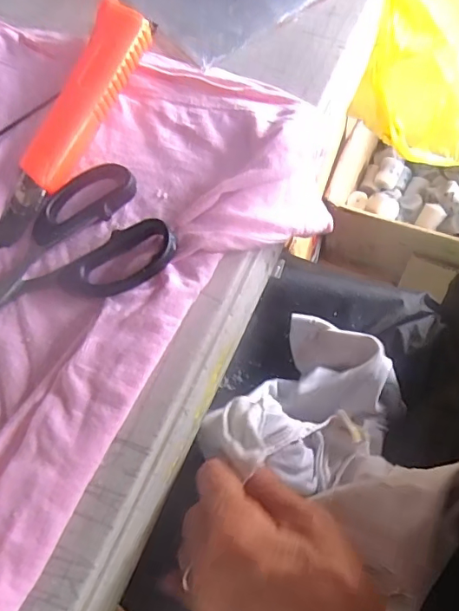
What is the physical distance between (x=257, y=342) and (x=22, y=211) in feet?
0.652

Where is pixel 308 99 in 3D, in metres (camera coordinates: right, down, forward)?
(0.051, -0.128, 0.299)

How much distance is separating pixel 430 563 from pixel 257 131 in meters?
0.254

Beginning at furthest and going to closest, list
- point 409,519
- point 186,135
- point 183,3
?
point 183,3, point 186,135, point 409,519

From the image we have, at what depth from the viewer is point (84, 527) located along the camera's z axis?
9.10 inches

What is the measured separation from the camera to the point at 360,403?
356mm

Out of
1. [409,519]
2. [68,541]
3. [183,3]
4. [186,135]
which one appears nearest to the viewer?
[68,541]

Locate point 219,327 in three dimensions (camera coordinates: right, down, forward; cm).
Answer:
(-0.4, 1.1, 25.9)

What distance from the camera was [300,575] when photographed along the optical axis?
203 millimetres

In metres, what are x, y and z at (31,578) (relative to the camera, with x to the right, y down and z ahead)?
(-0.081, 0.115, 0.217)

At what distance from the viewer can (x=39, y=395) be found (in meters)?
0.244

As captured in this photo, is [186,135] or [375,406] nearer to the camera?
[186,135]

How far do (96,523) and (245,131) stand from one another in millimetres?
219

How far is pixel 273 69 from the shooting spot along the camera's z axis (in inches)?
12.05

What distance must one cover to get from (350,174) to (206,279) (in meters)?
0.704

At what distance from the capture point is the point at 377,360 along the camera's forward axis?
13.55 inches

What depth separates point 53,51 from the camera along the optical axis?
0.332 metres

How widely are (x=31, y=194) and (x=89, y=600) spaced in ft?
0.684

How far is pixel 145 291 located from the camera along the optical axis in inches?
10.02

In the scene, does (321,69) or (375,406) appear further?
(375,406)

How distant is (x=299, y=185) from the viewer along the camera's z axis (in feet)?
0.906

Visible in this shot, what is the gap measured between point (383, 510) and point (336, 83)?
0.258 m

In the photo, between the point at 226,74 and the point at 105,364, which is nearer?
the point at 105,364
